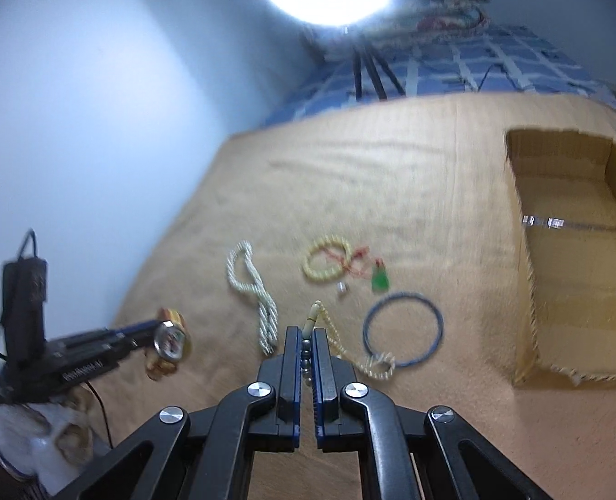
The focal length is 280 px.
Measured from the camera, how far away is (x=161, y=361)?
0.182 metres

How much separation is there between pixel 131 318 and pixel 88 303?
115 mm

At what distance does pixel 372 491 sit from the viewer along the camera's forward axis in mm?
41

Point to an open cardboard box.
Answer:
(581,258)

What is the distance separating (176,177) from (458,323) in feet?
2.046

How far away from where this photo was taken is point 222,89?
2.196 feet

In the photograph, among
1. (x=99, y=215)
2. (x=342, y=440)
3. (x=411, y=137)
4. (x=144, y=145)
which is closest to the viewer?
(x=342, y=440)

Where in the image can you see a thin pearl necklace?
(371, 364)

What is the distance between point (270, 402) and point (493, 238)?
0.263m

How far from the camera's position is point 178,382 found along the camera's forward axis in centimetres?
29.4

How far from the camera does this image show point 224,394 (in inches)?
10.23

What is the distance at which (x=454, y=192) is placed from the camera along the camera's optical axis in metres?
0.296

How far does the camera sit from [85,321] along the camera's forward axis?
0.416m

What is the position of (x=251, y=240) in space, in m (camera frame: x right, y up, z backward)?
(-0.081, 0.014, -0.401)

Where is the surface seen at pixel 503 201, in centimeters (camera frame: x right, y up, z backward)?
(21.9, 5.7, -25.6)

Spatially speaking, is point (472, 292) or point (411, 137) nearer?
point (472, 292)

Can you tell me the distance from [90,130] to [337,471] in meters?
0.659

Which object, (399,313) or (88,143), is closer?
(399,313)

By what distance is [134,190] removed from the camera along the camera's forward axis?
0.505 metres

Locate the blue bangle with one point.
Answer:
(404,330)
